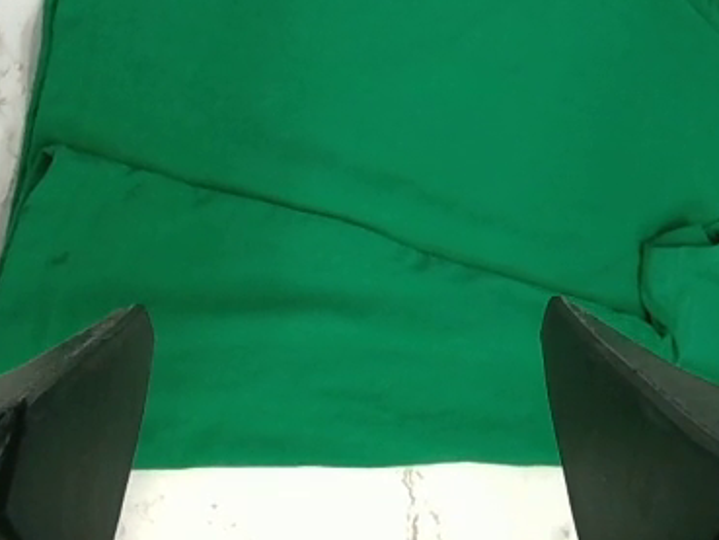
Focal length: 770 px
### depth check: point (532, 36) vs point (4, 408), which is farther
Point (532, 36) is further away.

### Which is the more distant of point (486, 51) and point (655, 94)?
The farther one is point (655, 94).

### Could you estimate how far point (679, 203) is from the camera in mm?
That's 489 mm.

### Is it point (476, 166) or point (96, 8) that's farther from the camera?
Point (476, 166) lies farther out.

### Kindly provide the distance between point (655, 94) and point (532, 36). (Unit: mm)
My estimate is 110 mm.

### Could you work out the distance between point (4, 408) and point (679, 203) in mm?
I get 472 mm.

